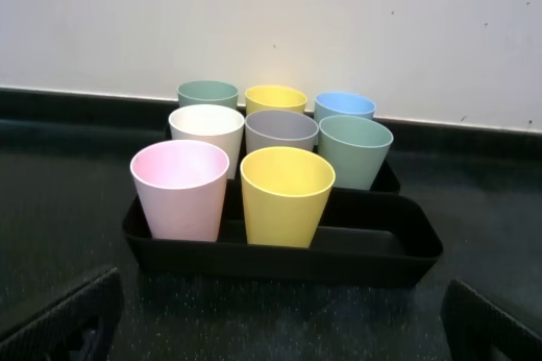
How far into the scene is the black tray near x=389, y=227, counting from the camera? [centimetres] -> around 33.6 cm
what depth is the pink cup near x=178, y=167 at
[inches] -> around 11.6 in
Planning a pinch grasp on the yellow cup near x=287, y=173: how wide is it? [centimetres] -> around 6.2 cm
